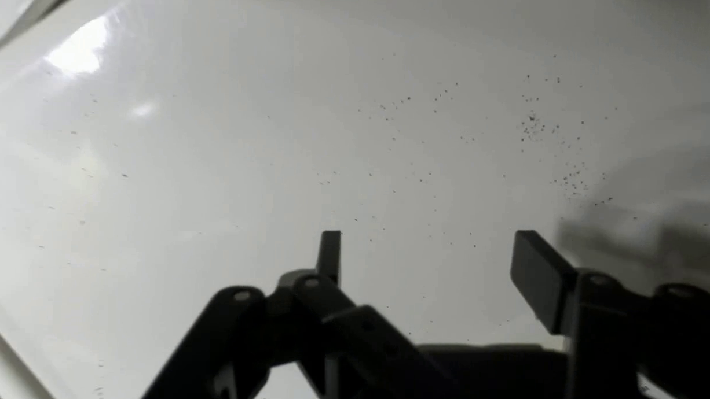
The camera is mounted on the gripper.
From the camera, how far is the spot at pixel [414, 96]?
around 33.9cm
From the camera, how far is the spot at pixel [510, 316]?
around 37.6cm
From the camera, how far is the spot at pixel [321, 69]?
around 33.6cm
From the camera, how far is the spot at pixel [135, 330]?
around 39.2cm
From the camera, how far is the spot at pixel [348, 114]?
around 34.3cm
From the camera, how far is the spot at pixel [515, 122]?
around 34.0cm
